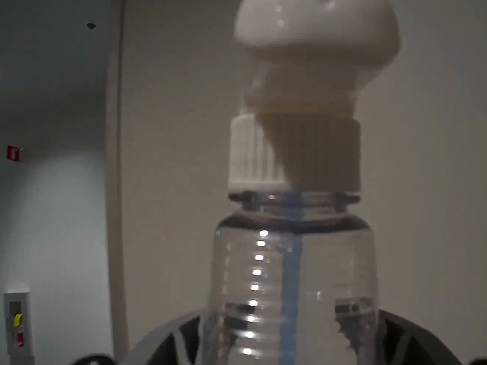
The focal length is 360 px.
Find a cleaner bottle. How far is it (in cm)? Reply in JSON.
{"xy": [292, 318], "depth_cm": 8.2}
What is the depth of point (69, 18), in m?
1.844
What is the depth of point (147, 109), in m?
0.720
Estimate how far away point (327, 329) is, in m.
0.083
